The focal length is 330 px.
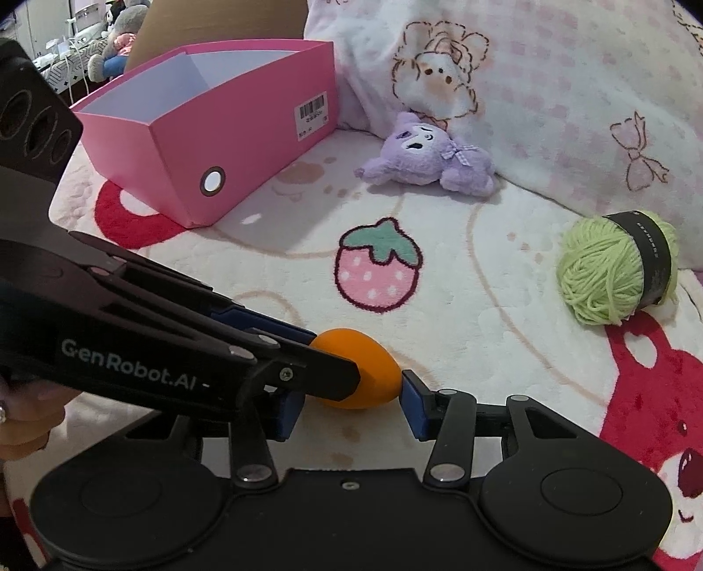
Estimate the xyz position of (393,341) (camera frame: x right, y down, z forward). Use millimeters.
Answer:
(26, 22, 194)

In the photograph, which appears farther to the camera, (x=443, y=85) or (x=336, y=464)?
(x=443, y=85)

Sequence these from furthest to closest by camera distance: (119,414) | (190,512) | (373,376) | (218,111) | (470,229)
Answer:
(470,229), (218,111), (119,414), (373,376), (190,512)

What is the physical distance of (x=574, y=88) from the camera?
0.199 metres

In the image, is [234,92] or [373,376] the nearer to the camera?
[373,376]

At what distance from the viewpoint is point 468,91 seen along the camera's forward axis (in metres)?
0.247

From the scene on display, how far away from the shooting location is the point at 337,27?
27.6 centimetres

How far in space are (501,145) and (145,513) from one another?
340 mm

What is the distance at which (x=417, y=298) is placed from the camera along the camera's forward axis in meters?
0.210

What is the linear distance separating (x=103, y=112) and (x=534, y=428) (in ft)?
1.753

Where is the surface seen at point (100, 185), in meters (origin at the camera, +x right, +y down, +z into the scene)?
(-0.324, -0.155, 0.311)

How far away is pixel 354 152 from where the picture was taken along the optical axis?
12.13 inches

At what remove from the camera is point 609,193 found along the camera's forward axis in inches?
8.73

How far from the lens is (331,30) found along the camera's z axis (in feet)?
0.915

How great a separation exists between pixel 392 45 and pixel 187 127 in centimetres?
22.3

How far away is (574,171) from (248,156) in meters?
0.296

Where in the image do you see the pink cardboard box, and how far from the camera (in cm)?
(211, 145), 21.2 cm

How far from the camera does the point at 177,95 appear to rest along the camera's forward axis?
37.7 centimetres
